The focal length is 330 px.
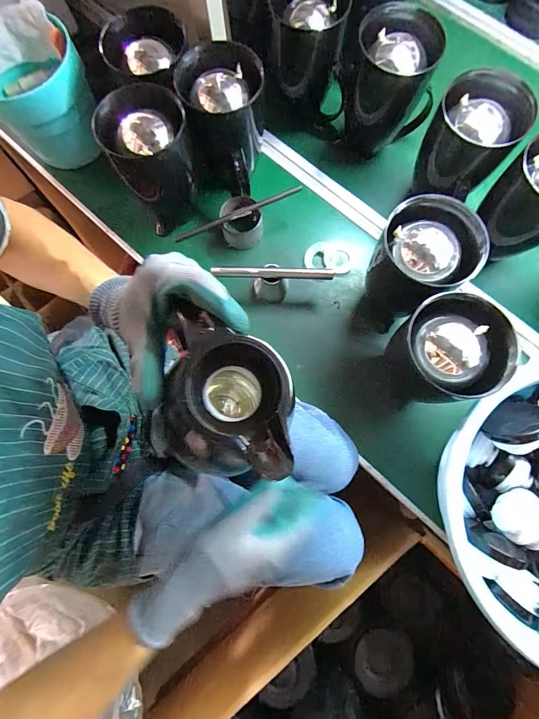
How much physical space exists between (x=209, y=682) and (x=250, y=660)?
0.303ft

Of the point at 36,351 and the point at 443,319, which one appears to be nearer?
the point at 36,351

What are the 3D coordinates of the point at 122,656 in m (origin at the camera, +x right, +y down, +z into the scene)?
(-0.121, 0.244, 0.274)

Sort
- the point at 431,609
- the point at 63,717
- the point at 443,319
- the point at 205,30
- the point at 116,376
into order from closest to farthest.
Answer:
1. the point at 63,717
2. the point at 443,319
3. the point at 116,376
4. the point at 205,30
5. the point at 431,609

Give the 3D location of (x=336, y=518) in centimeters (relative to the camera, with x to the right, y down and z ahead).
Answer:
(8.6, 20.5, 43.0)

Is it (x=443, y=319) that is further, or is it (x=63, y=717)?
(x=443, y=319)

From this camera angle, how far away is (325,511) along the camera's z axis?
1.414 ft

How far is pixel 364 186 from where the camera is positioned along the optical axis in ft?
2.19

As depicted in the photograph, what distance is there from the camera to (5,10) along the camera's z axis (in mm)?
569

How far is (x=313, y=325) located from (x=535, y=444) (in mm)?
360

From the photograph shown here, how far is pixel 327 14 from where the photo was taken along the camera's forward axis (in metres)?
0.55

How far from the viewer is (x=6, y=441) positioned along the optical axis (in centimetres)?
27.3

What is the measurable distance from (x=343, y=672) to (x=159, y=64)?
113.3 centimetres

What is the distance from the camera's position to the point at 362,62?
537 mm

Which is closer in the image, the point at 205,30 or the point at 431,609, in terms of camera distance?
the point at 205,30

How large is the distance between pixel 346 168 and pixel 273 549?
71.1 centimetres

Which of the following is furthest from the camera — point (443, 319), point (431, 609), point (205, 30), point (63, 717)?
point (431, 609)

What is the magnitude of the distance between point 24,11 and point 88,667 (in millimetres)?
931

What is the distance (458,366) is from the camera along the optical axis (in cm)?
41.8

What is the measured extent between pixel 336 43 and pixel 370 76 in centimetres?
7.9

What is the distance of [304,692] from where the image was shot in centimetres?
61.3

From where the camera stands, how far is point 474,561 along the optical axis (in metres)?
0.44

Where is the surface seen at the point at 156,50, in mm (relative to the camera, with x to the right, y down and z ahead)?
(-179, -491, 529)
